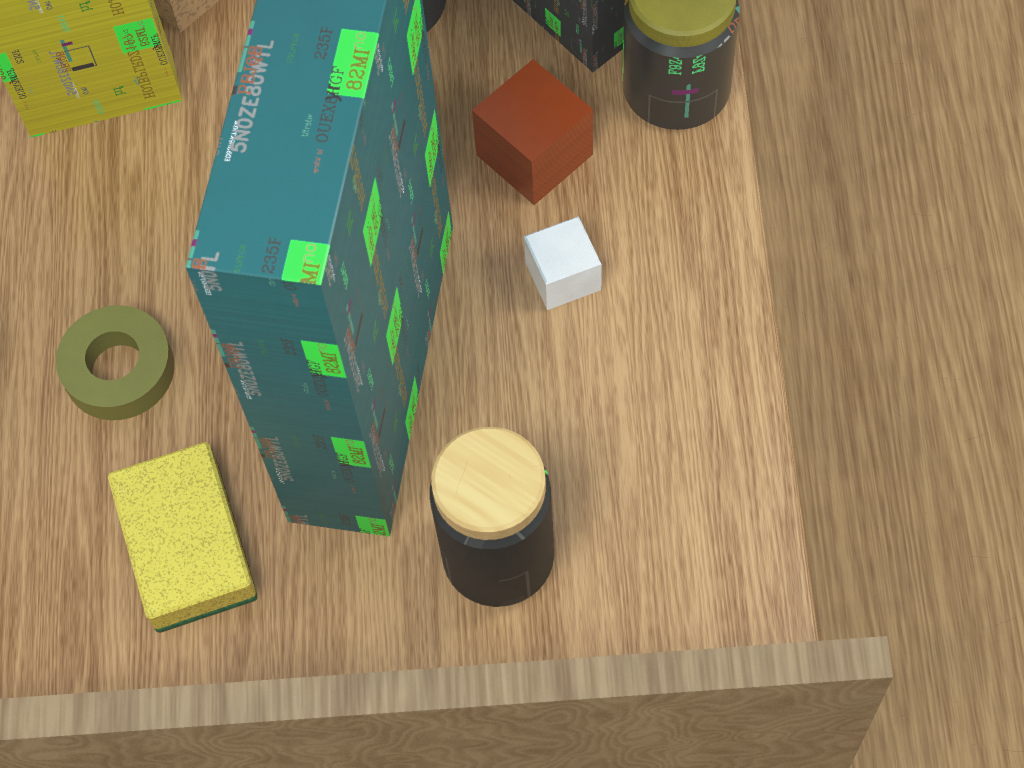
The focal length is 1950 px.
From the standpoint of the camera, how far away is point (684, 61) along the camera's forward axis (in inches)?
44.97

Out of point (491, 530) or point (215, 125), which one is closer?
point (491, 530)

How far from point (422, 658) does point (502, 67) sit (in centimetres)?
39.1

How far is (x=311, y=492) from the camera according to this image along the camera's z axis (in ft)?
3.492

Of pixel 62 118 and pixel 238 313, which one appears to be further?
pixel 62 118

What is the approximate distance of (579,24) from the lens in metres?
1.204

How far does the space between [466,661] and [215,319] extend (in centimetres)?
28.9

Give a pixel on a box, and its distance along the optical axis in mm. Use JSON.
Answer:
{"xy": [328, 249], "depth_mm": 838}

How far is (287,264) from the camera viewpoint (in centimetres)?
83.5

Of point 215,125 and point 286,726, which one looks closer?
point 286,726

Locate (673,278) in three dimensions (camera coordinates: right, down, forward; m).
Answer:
(0.097, -0.063, 1.173)

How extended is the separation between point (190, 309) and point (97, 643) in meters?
0.212

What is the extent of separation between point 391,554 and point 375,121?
29.7 cm

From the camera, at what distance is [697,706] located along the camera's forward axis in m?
0.932

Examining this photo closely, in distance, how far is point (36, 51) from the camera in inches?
45.58

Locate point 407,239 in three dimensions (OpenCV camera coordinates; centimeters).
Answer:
(-5.5, -7.7, 103.5)

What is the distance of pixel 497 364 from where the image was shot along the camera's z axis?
45.39 inches

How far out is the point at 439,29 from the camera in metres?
1.255
